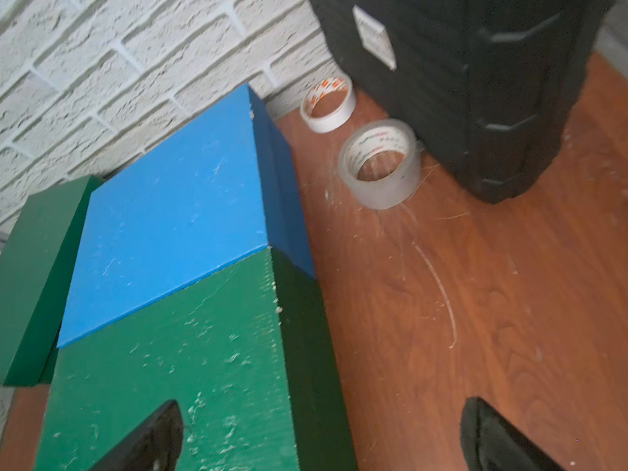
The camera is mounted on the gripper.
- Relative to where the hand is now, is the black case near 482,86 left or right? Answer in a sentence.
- To center on the black case near 482,86, the arm must translate right.
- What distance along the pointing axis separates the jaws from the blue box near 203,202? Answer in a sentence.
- The forward offset of the blue box near 203,202 from the gripper's fingertips along the tool axis is 27.2 centimeters.
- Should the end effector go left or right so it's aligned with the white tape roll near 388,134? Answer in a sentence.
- The white tape roll near 388,134 is positioned to the gripper's right.
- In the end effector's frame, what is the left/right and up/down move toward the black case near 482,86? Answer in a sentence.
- The gripper should go 10.0 centimeters to the right and 9.5 centimeters up.
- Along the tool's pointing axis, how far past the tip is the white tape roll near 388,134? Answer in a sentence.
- The forward distance from the fingertips along the tool axis to the white tape roll near 388,134 is 33.3 centimeters.
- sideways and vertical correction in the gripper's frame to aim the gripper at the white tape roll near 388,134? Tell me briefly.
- Shift 7.6 centimeters to the right and 5.0 centimeters up.
